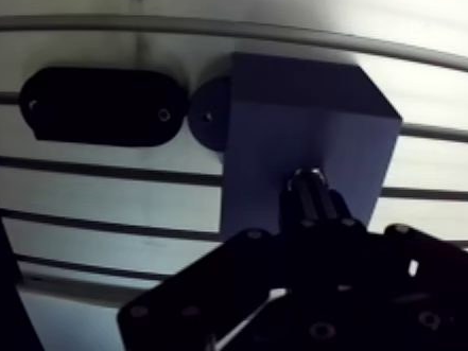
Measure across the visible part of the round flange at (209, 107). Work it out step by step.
Actual size ≈ 4.0 cm
Opposite edges: (207, 147), (211, 79)
Size in pixels = √((211 − 207)² + (147 − 79)²) = 68 px
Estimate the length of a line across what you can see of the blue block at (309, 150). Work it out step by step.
Actual size ≈ 7.4 cm
Opposite edges: (226, 145), (391, 155)
Size in pixels = √((391 − 226)² + (155 − 145)²) = 165 px
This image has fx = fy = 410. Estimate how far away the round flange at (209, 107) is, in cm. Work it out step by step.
Distance = focal length × actual size ÷ size in pixels = 410 × 4.0 ÷ 68 = 24.1 cm
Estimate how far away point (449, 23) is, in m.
0.208
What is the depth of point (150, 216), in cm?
28.1
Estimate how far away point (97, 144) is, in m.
0.252
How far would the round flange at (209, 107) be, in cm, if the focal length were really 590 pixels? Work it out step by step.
Distance = focal length × actual size ÷ size in pixels = 590 × 4.0 ÷ 68 = 34.7 cm
